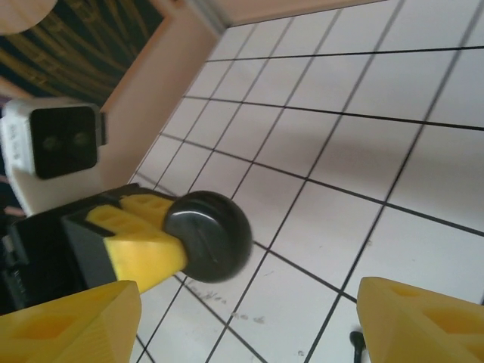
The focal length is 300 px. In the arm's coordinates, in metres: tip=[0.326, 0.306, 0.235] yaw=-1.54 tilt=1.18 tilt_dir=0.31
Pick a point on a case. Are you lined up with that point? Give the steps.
Case: at (212, 234)
Going straight down, the gripper lands at: (401, 359)
Gap right in the picture ~ -0.030 m
Gap up in the picture ~ 0.036 m
Picture right, in the arm's axes = (cos(yaw), sin(yaw)) = (cos(-1.54), sin(-1.54)) = (0.031, -1.000)
Picture up, in the arm's axes = (-sin(yaw), cos(yaw)) = (1.000, 0.031)
Move = gap right * picture right + gap up * picture up = -0.030 * (0.031, -1.000) + 0.036 * (1.000, 0.031) = (0.035, 0.031) m
New position = tip + move = (0.326, 0.306) + (0.035, 0.031) = (0.361, 0.337) m
Length of the move = sqrt(0.035**2 + 0.031**2) = 0.047 m
Lined up (within 0.02 m)? 0.047 >= 0.02, so no
